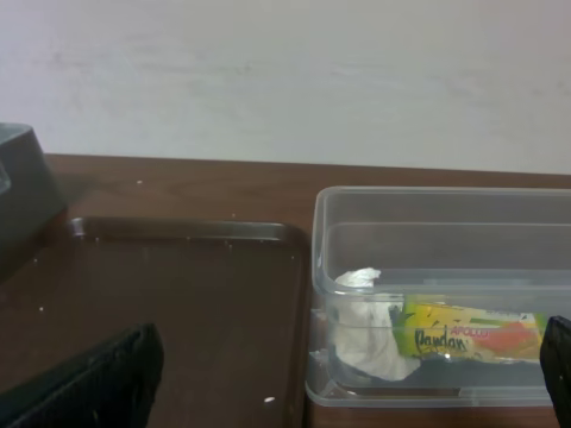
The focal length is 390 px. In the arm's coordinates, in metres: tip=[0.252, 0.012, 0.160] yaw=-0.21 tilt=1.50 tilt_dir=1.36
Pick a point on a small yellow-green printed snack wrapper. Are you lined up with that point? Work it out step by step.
Small yellow-green printed snack wrapper: pixel (444, 331)
Going straight down, the gripper lands: below the picture
Offset right in the picture ≈ 0.079 m
Offset up in the picture ≈ 0.152 m
Picture right, in the arm's axes = (cos(yaw), sin(yaw)) = (cos(-0.21), sin(-0.21)) = (0.978, -0.208)
Picture up, in the arm's axes = (-sin(yaw), cos(yaw)) = (0.208, 0.978)
Move = offset right · picture right + offset up · picture up = 0.079 · (0.978, -0.208) + 0.152 · (0.208, 0.978) = (0.109, 0.132) m
New position = tip + move = (0.252, 0.012) + (0.109, 0.132) = (0.361, 0.144) m
Length of the move = √(0.109² + 0.132²) = 0.171 m
Lined up (within 0.02 m)? 0.171 ≥ 0.02, so no
